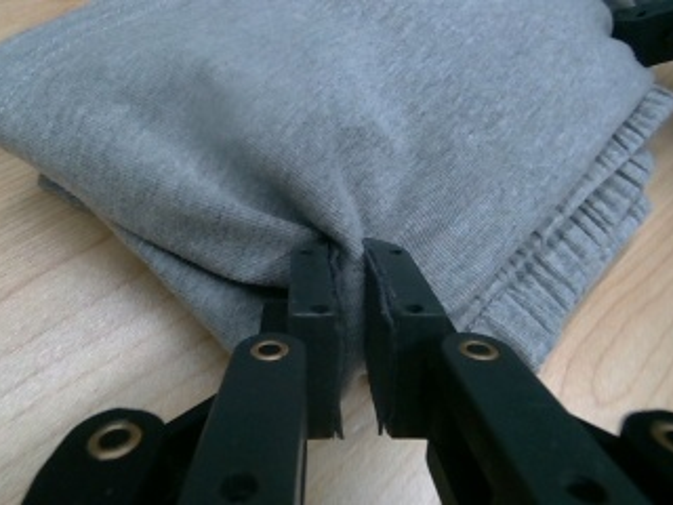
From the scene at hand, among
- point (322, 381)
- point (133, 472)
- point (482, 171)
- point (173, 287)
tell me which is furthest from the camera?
point (482, 171)

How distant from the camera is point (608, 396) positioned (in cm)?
14.5

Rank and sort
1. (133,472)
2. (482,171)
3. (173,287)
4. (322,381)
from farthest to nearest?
1. (482,171)
2. (173,287)
3. (322,381)
4. (133,472)

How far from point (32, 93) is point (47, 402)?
7.1cm

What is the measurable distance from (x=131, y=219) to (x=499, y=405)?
3.06 inches

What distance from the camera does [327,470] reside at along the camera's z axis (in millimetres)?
115

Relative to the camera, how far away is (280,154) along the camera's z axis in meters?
0.09

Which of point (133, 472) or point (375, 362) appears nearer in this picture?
point (133, 472)

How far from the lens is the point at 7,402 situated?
0.10 metres

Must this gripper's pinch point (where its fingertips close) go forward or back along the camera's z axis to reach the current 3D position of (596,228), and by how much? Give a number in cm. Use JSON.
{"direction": "forward", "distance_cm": 4.6}

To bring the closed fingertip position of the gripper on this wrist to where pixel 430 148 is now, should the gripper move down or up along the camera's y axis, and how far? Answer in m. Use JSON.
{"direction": "up", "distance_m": 0.035}

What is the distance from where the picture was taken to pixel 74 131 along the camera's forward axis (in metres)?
0.09

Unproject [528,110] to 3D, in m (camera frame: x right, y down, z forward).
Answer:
(0.060, -0.045, 0.148)

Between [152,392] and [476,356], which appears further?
[152,392]

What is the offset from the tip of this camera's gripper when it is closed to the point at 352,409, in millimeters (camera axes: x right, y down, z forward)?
(3, 33, 5)

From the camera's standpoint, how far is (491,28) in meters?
0.16

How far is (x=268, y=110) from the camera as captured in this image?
96 millimetres

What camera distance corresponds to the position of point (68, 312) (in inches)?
4.53

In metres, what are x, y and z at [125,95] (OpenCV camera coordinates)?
(-0.045, -0.034, 0.095)

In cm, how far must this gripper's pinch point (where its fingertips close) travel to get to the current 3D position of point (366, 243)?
1.7

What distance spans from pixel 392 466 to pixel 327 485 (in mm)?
18

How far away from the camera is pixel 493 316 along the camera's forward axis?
126 mm

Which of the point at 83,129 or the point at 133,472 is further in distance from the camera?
the point at 83,129

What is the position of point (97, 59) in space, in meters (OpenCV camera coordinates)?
(-0.053, -0.042, 0.096)

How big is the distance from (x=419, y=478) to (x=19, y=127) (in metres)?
0.12

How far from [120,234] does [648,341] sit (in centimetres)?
16.9

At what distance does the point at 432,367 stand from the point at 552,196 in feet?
0.27
